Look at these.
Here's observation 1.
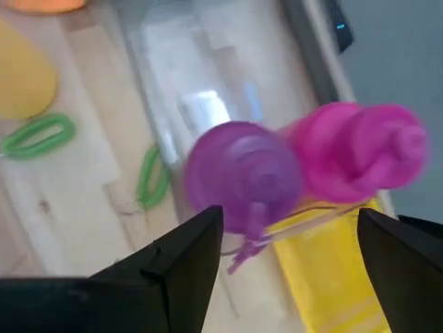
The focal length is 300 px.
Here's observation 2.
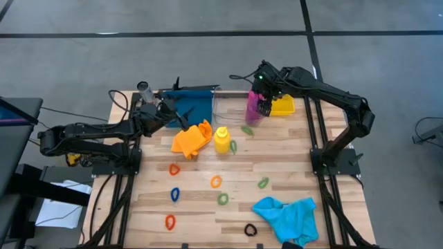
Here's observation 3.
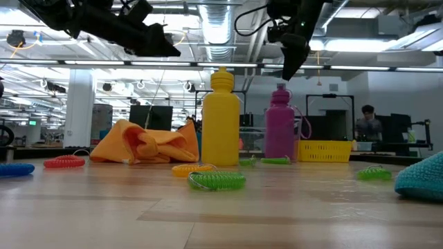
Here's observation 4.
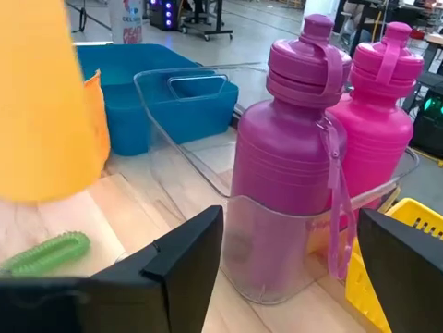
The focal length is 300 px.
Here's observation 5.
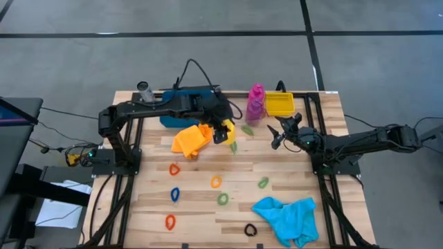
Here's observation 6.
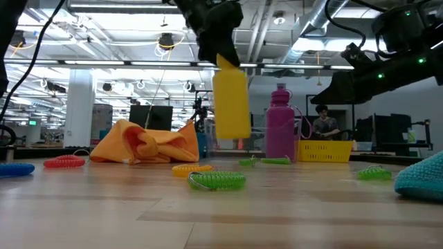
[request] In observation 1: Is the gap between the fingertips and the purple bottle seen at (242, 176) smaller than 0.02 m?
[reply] No
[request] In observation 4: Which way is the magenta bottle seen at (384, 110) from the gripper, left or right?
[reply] Right
